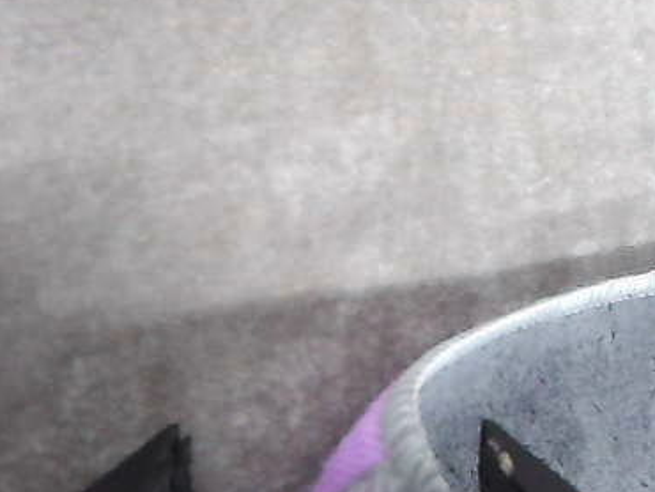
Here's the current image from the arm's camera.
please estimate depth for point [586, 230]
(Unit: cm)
Somewhere near 19.7 cm.
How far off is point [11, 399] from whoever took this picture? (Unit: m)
Point [11, 399] sits about 0.117 m away.
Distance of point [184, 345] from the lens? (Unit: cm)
Somewhere near 13.3 cm.
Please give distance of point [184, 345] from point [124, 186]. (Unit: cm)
Looks like 2.8 cm.
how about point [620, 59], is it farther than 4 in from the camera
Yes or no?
yes
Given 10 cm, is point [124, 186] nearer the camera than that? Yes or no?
no
